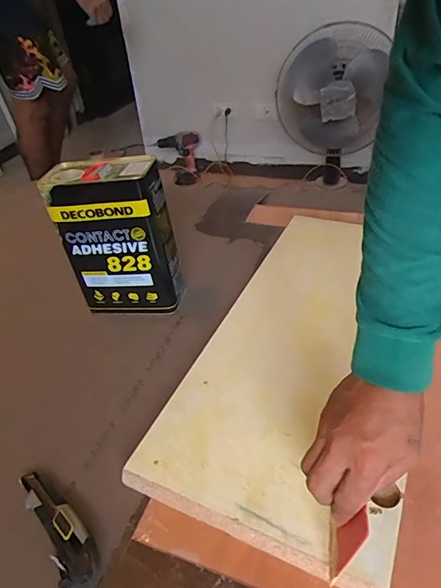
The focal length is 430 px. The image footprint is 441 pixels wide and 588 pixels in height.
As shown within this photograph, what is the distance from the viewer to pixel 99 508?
18.77 inches

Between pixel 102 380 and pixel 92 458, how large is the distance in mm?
147

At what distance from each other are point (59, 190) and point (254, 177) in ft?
4.219

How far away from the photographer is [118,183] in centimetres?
59.2

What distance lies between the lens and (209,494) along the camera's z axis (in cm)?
46.3

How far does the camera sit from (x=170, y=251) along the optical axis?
0.685 meters

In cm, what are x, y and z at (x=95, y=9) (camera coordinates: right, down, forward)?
(-33.7, -76.6, 115.4)

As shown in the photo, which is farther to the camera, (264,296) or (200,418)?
(264,296)

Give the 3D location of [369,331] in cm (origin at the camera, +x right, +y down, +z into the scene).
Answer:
(13.0, 3.3, 37.1)

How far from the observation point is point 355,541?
1.201ft

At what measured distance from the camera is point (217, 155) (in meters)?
1.866

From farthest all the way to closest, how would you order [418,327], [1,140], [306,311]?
1. [1,140]
2. [306,311]
3. [418,327]

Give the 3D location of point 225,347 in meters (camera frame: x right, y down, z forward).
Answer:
(0.008, 0.079, 0.633)

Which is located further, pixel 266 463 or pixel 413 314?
pixel 266 463

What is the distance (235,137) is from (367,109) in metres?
0.578

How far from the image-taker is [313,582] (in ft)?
1.335

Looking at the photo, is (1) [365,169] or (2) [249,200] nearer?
(2) [249,200]

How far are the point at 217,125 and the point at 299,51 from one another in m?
0.519

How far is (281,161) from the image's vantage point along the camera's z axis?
1.798 meters

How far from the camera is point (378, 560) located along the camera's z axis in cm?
40.2

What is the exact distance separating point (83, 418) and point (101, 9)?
1128 mm

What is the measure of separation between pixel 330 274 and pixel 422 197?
42.8 centimetres

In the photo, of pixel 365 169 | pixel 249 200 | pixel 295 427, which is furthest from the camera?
pixel 365 169
